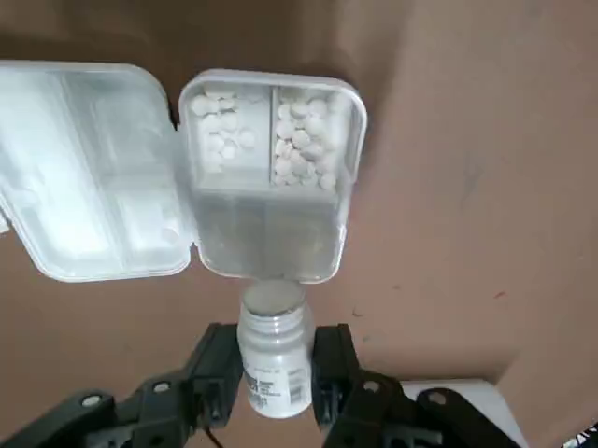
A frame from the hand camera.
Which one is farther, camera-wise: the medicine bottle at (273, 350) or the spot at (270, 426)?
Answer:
the spot at (270, 426)
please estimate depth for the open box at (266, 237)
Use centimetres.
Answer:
about 18.4 cm
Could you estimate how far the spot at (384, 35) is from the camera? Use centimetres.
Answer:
about 14.2 cm
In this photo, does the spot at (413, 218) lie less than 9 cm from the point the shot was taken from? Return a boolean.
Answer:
false
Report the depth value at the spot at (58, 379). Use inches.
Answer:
about 11.7 in
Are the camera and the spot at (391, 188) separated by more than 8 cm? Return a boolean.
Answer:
true
